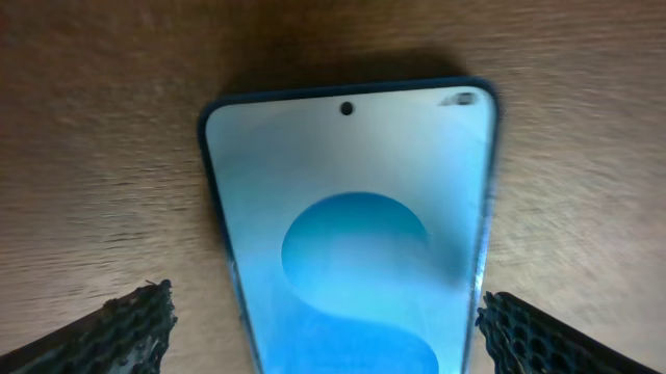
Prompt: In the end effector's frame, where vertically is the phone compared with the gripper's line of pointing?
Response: Moving 1.5 inches up aligns it.

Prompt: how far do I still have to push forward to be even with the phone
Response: It's 0.5 inches.

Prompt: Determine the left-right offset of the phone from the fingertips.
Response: From here, 0.2 inches to the right.

